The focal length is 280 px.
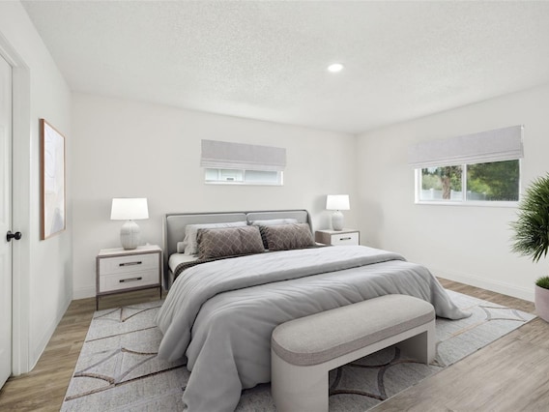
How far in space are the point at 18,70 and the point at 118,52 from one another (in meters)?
0.76

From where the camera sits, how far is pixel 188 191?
3.98 meters

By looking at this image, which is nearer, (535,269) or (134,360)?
(134,360)

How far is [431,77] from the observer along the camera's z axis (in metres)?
2.92

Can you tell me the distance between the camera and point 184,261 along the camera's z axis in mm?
3007

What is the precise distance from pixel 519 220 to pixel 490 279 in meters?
1.00

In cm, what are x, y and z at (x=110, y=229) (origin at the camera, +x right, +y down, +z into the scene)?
(-205, 30, 354)

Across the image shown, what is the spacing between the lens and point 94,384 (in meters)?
1.83

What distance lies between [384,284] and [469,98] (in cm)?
280

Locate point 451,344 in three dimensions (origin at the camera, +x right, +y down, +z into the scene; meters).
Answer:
(1.44, 1.13, 2.27)

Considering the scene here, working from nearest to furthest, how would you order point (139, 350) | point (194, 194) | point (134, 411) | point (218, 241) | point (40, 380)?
1. point (134, 411)
2. point (40, 380)
3. point (139, 350)
4. point (218, 241)
5. point (194, 194)

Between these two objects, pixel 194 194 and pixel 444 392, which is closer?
pixel 444 392

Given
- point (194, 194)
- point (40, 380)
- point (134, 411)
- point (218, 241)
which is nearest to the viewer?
point (134, 411)

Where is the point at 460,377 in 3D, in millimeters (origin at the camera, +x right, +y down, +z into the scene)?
(1236, 1138, 1854)

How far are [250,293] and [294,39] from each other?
198 centimetres

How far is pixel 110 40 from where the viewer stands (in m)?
2.29

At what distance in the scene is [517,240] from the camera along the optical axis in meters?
3.11

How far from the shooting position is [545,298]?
105 inches

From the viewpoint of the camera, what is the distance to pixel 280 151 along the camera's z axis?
465 cm

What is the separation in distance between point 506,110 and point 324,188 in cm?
273

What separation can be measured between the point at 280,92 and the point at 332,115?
47.9 inches

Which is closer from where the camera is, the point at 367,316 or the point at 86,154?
the point at 367,316

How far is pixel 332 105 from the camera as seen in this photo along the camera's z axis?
381 cm
